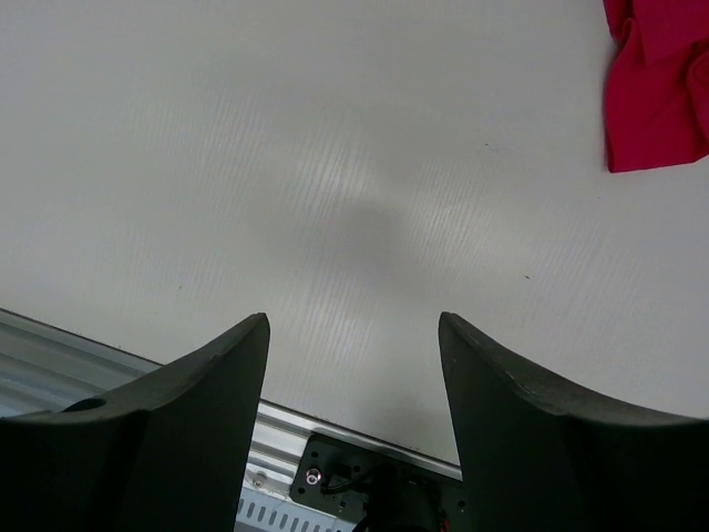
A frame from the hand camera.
[INFO] viewer distance to pixel x=83, y=323: 38.4 cm.
[INFO] viewer distance to pixel x=567, y=41: 31.7 cm.
[INFO] viewer distance to pixel x=311, y=193: 34.9 cm.
[INFO] viewer distance to pixel x=591, y=399: 7.7 cm.
